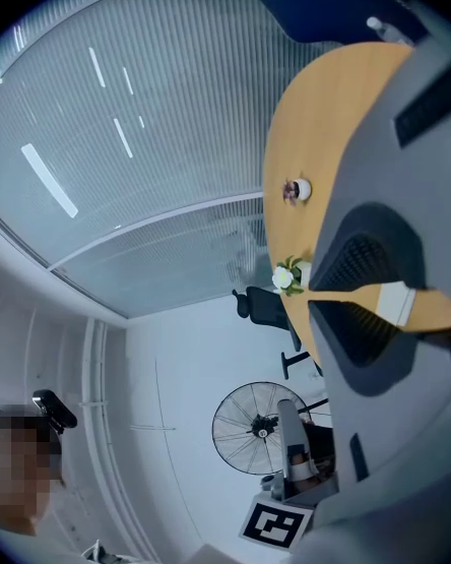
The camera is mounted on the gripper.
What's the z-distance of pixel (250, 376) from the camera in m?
1.4

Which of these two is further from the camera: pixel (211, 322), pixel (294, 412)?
pixel (211, 322)

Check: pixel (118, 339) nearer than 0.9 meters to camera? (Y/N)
N.

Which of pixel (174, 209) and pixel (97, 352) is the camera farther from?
pixel (97, 352)

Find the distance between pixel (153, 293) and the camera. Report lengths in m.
1.4

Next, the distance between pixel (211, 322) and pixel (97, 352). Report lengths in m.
1.5

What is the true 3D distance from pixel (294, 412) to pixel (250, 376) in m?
1.5

